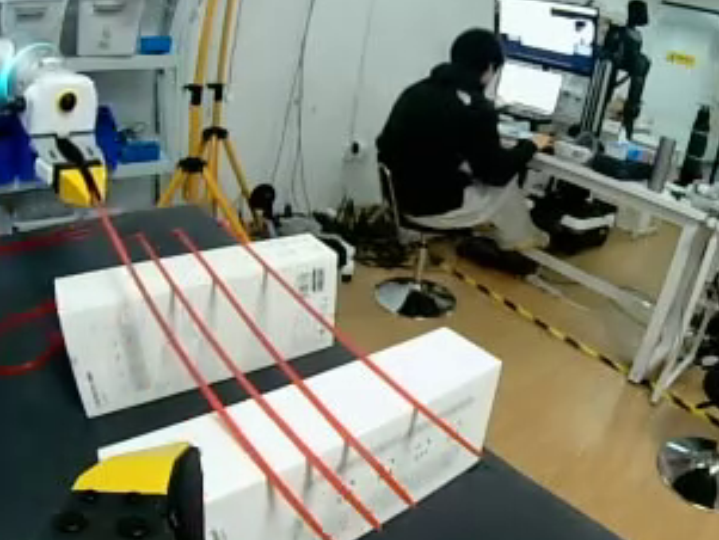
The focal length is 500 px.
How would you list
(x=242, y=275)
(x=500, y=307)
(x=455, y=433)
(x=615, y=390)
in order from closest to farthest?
(x=455, y=433)
(x=242, y=275)
(x=615, y=390)
(x=500, y=307)

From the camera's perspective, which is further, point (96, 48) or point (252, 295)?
point (96, 48)

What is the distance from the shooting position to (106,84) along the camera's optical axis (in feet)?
6.65

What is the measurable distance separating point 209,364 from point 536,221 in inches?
113.27

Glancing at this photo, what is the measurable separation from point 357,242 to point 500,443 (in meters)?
1.53

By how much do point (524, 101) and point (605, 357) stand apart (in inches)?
52.93

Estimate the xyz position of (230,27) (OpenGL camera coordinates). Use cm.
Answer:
(-62.7, 104.1, -201.5)

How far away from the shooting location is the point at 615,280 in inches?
107.26

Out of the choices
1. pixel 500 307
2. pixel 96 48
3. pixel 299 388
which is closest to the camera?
pixel 299 388

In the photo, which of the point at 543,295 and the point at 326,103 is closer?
the point at 543,295

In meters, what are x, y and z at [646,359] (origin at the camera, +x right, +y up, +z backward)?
(1.093, -0.370, -1.710)

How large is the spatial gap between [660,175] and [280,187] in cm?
203.4

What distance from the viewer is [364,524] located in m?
0.33

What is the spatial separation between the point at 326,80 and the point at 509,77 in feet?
3.42

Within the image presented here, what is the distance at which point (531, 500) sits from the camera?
36.5cm

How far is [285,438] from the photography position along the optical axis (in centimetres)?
27.7

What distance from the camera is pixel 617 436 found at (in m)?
1.49

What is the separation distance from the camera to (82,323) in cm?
37.4

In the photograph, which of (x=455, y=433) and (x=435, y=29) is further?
(x=435, y=29)

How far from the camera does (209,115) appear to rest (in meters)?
2.39

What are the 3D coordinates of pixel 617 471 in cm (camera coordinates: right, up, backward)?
(76.4, -65.2, -133.2)

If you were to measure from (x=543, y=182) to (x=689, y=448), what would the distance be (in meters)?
2.00

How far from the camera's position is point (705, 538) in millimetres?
1037
